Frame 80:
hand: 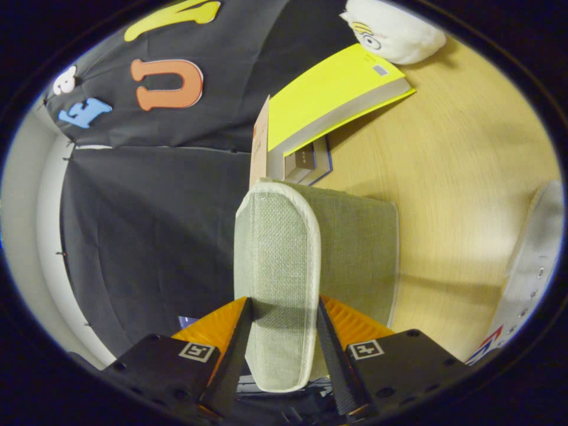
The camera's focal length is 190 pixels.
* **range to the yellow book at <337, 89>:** 21.2 centimeters
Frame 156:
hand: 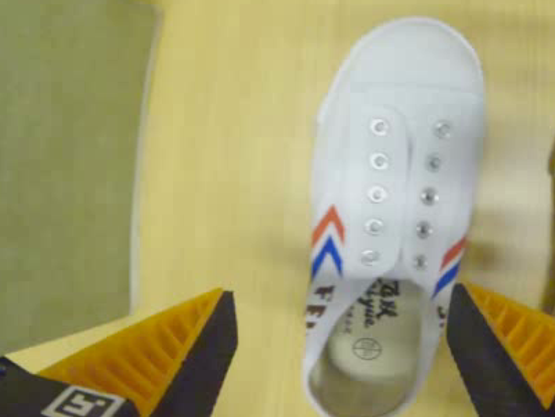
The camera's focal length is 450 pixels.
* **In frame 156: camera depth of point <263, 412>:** 28.0 centimeters
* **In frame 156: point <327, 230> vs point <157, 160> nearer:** Point <327, 230>
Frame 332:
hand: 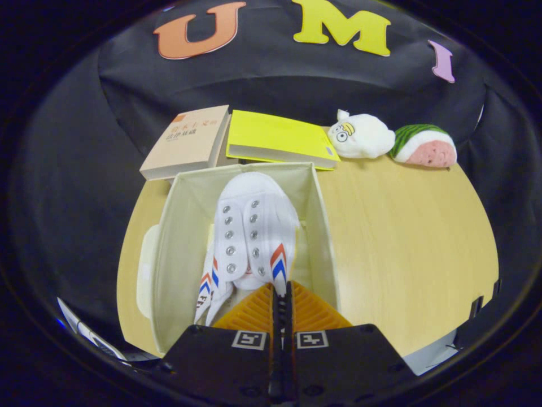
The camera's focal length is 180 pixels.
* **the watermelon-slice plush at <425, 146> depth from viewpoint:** 31.1 centimeters
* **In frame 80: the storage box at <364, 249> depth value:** 16.5 centimeters
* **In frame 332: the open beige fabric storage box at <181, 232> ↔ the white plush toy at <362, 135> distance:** 40.4 centimeters
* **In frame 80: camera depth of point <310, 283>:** 12.0 centimeters
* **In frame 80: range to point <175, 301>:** 83.0 centimeters
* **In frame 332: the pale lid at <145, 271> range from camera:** 25.5 centimeters
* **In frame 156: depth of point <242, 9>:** 26.5 centimeters
